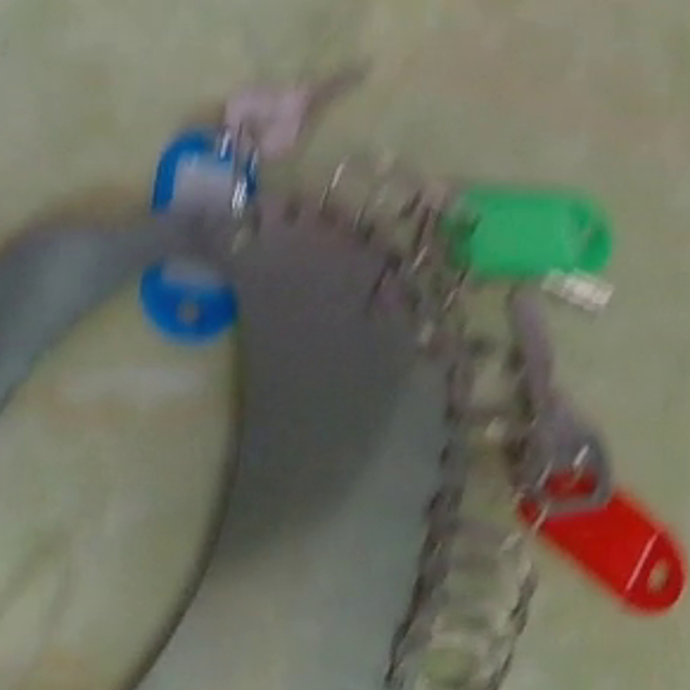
In reality, the green-tagged key is 2.3 centimetres wide.
